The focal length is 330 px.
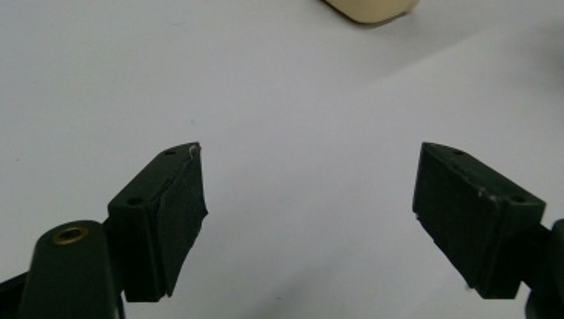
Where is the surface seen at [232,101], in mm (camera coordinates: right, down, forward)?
(-31, -37, 208)

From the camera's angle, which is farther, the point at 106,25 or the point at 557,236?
the point at 106,25

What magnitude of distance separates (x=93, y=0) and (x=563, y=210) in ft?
1.16

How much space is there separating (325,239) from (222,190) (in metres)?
0.06

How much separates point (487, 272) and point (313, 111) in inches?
5.92

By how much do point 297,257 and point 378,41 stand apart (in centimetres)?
19.7

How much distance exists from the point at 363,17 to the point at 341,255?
0.20 metres

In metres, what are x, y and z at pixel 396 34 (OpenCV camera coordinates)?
(0.098, -0.107, 0.279)

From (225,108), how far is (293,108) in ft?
0.14

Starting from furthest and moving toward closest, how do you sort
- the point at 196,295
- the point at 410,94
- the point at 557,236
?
the point at 410,94 > the point at 196,295 > the point at 557,236

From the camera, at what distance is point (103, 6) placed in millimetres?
255

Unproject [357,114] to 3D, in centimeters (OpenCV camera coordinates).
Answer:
(4.9, -2.9, 21.4)

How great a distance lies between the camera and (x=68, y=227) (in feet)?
0.24

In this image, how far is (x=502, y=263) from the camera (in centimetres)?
7.2

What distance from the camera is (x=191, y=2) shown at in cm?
27.3

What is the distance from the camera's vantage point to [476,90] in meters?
0.24

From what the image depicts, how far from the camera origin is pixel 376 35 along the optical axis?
0.27m

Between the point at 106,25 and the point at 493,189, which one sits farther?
the point at 106,25

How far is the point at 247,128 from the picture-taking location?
0.20 meters

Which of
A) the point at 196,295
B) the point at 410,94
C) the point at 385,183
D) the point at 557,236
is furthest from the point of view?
the point at 410,94

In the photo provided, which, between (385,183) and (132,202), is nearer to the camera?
(132,202)

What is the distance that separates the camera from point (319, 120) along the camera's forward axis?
206 millimetres

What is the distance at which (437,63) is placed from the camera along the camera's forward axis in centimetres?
26.0
